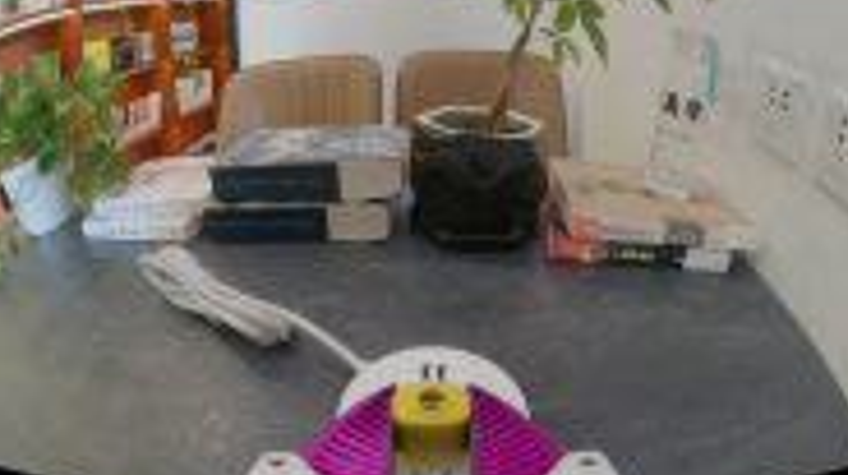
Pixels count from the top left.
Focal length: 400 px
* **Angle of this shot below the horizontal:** 30°
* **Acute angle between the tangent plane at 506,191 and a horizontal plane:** 88°
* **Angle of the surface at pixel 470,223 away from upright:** 7°
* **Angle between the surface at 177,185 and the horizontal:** 1°
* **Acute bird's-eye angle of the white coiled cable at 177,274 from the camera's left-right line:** 24°
